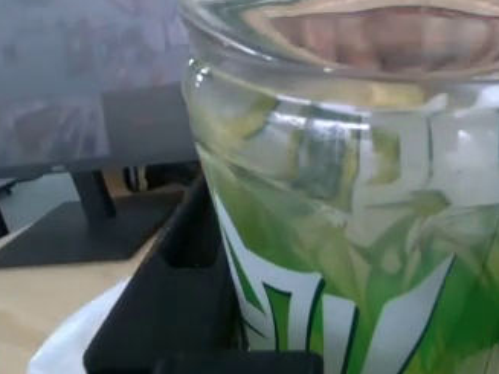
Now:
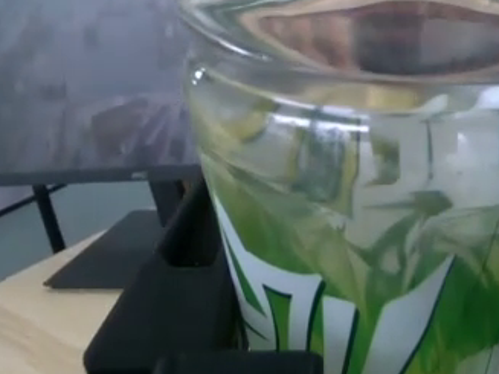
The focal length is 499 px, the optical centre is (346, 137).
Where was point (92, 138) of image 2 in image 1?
[15, 138]
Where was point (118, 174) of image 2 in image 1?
[40, 168]
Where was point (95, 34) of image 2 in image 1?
[13, 49]
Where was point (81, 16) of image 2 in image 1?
[0, 33]
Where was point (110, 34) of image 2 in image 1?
[26, 48]
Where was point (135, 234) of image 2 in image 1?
[63, 221]
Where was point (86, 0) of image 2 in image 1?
[3, 20]
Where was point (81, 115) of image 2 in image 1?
[5, 119]
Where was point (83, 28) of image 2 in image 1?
[2, 44]
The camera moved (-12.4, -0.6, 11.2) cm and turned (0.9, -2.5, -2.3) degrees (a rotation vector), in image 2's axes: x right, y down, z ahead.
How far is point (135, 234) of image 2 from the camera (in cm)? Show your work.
Same point in image 1: (63, 221)
Lens distortion: small
Corrected for the turn = (63, 221) rotated by (-0.9, 2.5, 2.3) degrees = (87, 216)
Disparity in x = 87 − 135 = -48 px
Pixels from centre = 87 − 346 = -259 px
Depth = (focal length × move right − pixels from centre × move ahead) / disparity = (499 × (-12.4) − (-259) × 11.2) / (-48) = (-6187.6 − (-2900.8)) / (-48) = -3286.8 / (-48) = 68.5 cm
